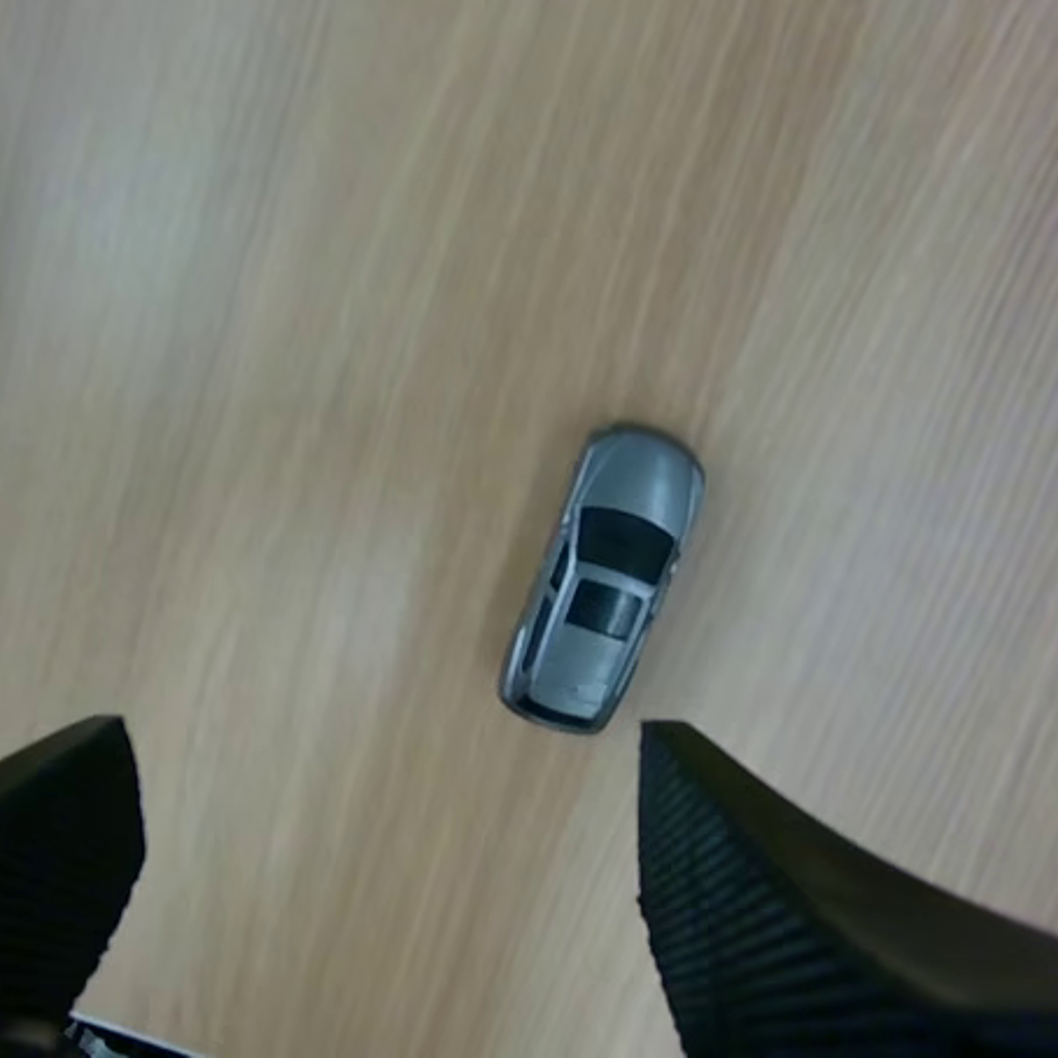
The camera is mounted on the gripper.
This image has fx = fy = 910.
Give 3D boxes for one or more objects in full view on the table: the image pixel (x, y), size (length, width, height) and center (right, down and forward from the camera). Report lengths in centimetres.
- gray toy car: [635, 495]; [6.3, 2.6, 2.2]; [1.5, 0.9, 19.2] cm

